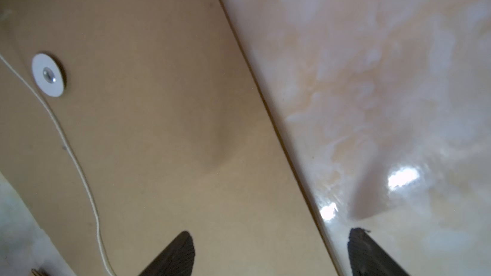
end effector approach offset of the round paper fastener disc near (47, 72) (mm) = 60
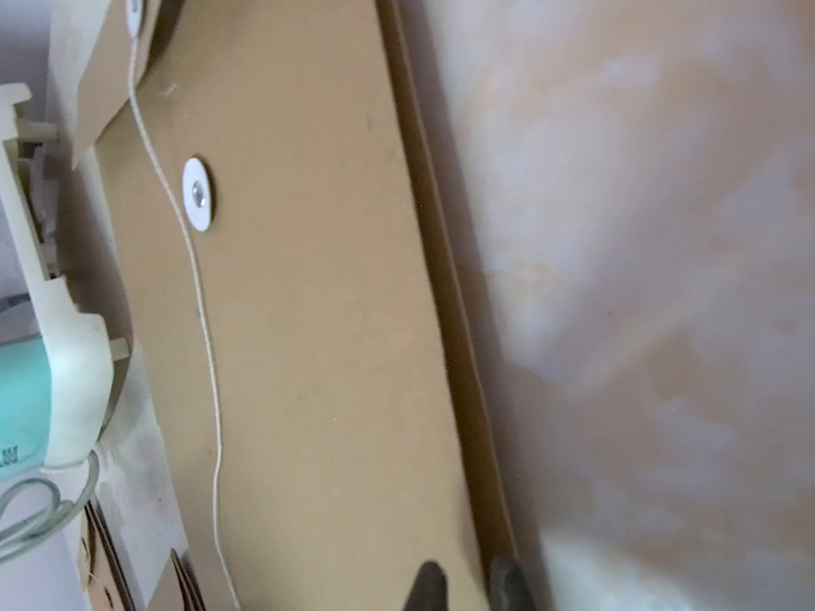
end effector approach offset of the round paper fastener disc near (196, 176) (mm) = 108
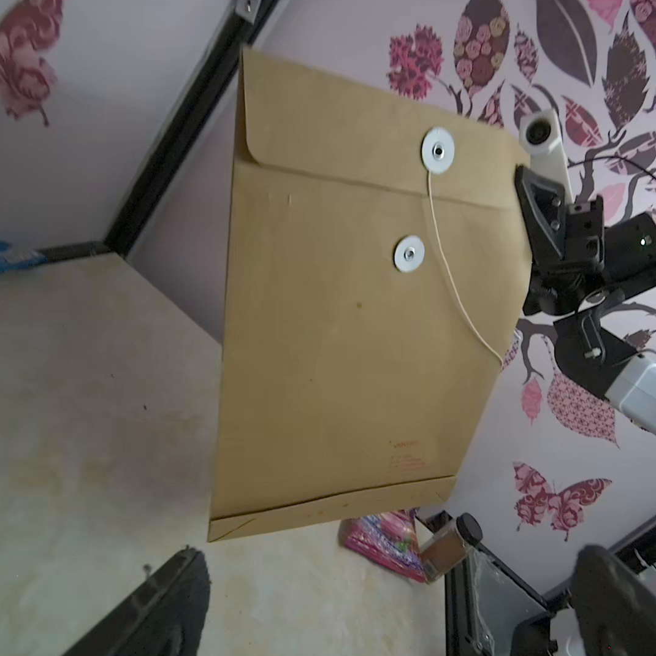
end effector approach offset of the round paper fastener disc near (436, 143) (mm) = 217
